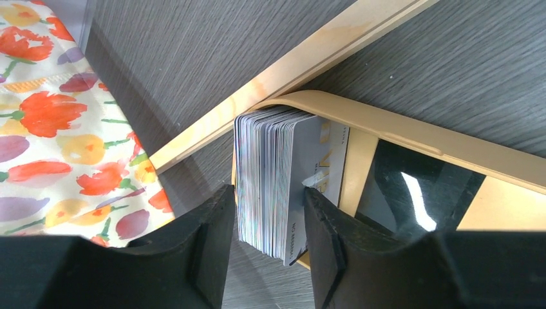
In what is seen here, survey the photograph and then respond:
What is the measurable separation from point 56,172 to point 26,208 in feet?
0.11

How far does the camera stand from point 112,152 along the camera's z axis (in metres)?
0.24

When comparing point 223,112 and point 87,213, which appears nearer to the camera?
point 223,112

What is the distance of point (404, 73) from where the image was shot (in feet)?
0.47

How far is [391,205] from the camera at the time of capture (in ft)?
0.56

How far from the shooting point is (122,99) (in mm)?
321

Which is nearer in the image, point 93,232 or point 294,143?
point 294,143

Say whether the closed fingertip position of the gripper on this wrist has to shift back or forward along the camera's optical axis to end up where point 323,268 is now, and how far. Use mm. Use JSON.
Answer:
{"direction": "back", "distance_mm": 62}

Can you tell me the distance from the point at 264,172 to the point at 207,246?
5.8cm

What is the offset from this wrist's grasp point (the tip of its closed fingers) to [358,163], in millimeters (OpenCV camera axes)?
(55, -13, 22)

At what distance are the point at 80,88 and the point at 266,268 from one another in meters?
0.24

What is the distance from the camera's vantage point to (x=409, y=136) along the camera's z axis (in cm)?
12.0

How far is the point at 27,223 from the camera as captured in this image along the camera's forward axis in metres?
0.19

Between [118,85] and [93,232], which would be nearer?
[93,232]

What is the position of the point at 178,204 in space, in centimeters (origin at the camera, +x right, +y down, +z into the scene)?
(-11.4, 5.8, 33.4)

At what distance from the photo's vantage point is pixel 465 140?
0.13 meters

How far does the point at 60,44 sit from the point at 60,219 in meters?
0.17

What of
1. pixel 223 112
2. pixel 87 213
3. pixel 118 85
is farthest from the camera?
pixel 118 85

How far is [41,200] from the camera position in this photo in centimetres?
20.5

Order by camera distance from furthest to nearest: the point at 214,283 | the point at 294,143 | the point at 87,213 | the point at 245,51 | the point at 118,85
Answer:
1. the point at 118,85
2. the point at 87,213
3. the point at 245,51
4. the point at 294,143
5. the point at 214,283

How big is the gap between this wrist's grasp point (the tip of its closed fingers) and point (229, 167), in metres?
0.11

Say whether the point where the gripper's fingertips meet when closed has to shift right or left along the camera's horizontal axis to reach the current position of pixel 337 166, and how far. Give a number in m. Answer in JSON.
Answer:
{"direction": "right", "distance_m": 0.041}

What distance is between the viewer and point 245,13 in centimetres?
18.6

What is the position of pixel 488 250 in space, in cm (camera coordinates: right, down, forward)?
(2.6, 1.1, 3.3)

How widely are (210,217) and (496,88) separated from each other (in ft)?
0.45

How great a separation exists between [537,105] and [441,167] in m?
0.05

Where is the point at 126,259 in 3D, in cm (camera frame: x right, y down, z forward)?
(-2.3, 1.7, 4.4)
